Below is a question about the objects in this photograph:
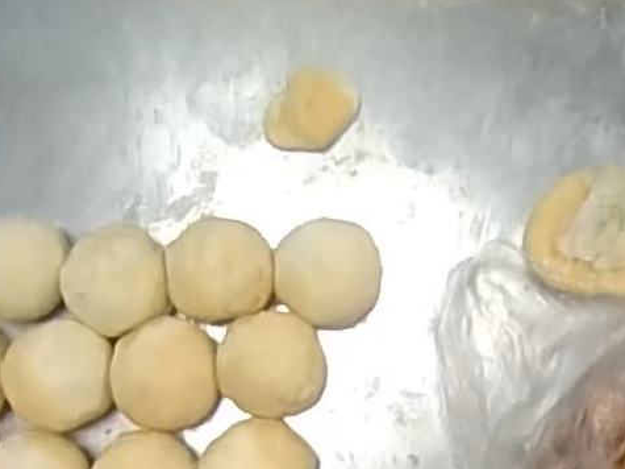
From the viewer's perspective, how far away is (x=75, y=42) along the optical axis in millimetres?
406

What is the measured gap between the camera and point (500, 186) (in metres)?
0.381

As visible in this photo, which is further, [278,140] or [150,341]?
[278,140]

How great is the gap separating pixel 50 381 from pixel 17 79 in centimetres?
14.4

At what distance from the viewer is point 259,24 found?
1.309ft

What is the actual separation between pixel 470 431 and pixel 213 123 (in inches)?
6.85

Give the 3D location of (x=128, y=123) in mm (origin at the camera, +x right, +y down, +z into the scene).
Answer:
(-82, -49, 400)

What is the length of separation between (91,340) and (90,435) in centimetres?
4.4

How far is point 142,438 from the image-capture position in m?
0.339

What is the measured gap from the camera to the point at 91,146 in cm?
40.0

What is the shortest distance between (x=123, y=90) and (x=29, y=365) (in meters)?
0.132

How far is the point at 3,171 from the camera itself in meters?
0.399

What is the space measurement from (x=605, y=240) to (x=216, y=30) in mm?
192

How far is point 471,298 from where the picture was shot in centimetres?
36.8

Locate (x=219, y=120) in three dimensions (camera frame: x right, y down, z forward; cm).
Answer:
(-4.1, -5.0, 39.6)

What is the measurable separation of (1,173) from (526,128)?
0.232 m

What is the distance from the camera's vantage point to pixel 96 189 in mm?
397

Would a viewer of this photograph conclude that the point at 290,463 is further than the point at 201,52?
No

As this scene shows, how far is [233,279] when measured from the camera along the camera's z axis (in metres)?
0.347

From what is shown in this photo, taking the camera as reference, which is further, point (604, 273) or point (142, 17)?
point (142, 17)

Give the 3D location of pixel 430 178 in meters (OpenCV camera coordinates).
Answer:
(0.052, -0.024, 0.384)
